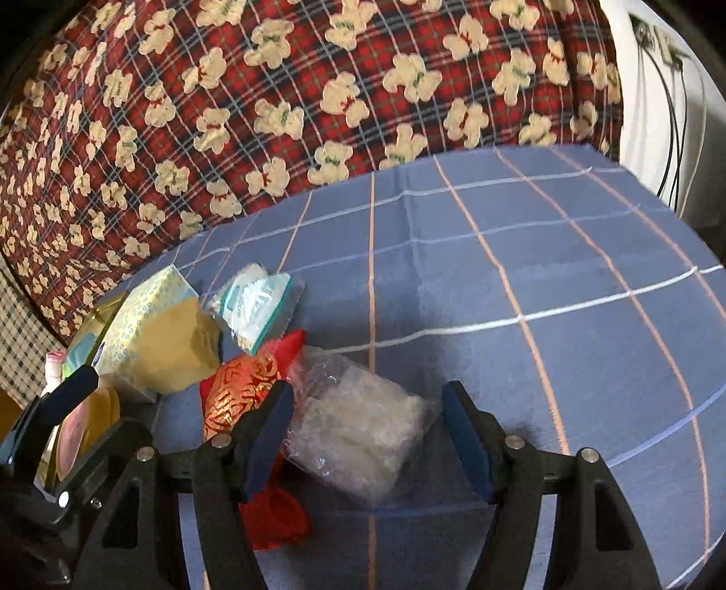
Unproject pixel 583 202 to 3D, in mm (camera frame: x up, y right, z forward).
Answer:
(105, 207, 190)

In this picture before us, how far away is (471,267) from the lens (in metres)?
0.179

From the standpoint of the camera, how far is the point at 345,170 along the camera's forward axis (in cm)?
36.4

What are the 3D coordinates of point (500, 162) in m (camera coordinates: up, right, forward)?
(0.187, 0.166, 0.281)

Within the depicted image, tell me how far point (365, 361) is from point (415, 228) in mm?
130

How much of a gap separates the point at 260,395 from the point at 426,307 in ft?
0.351

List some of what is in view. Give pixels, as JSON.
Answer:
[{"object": "clear plastic bag", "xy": [363, 422]}]

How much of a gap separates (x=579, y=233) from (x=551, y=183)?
9.7 cm

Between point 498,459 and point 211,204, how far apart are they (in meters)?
0.482

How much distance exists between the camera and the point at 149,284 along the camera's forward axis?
0.213m

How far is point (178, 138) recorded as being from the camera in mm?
278

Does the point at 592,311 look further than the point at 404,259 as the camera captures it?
No

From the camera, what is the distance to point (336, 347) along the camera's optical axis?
0.169 m

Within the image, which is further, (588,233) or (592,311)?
(588,233)

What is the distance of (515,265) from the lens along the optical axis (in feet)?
0.551

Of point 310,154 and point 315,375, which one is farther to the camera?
point 310,154

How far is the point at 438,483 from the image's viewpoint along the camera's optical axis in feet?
0.327

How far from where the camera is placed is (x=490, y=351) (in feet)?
0.442
